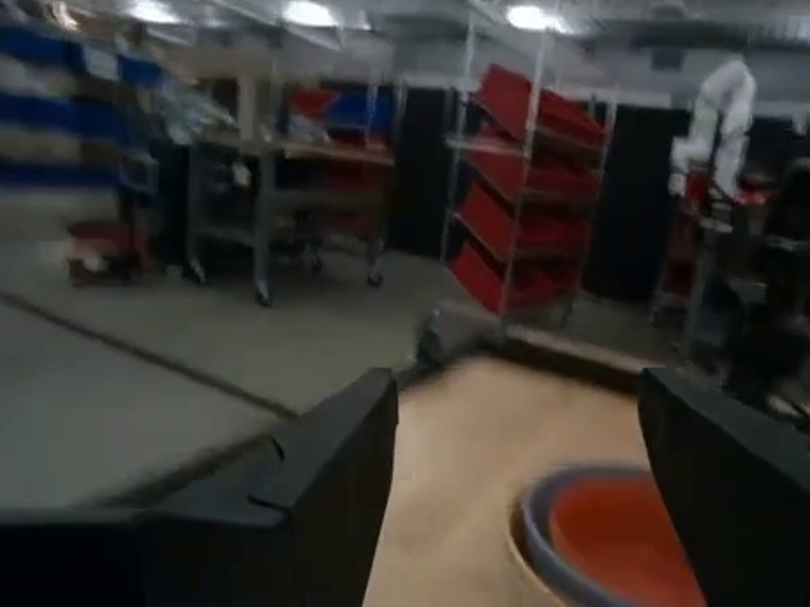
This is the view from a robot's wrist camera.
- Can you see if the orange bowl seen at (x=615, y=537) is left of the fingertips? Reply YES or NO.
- NO.
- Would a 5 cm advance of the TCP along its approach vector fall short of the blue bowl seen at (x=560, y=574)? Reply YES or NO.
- YES.
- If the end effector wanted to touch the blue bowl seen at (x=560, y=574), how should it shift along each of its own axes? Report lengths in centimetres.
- Right by 3.2 cm, down by 16.7 cm, forward by 11.7 cm.
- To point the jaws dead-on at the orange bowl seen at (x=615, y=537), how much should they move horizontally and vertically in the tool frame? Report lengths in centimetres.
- Right by 8.2 cm, down by 22.0 cm.
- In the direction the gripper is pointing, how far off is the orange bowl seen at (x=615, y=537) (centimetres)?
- 19.9 cm.
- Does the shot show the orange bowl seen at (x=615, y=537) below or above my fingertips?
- Below.
